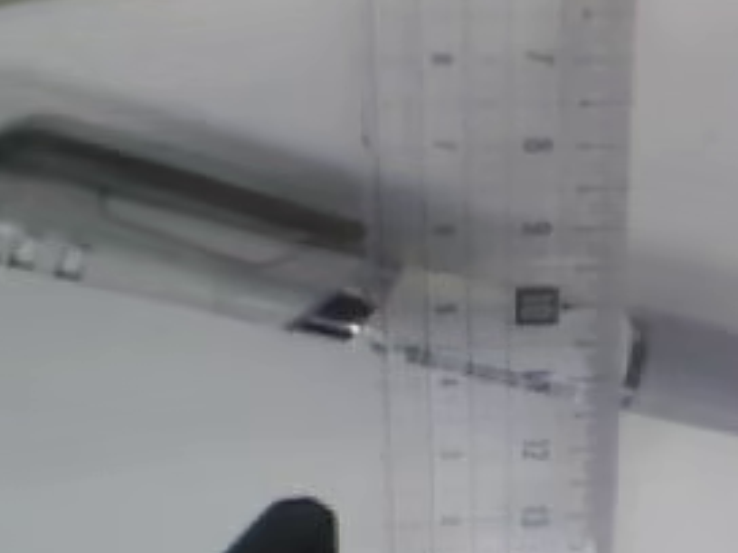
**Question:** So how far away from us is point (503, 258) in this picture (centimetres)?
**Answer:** 15.8 cm

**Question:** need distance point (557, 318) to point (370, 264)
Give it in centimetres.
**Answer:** 2.4 cm

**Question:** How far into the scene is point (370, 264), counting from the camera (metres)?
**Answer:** 0.159 m

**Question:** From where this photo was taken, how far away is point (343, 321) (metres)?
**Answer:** 0.160 m

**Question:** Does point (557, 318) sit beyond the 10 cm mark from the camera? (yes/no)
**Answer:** Yes

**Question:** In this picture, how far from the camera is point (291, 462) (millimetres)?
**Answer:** 176 mm

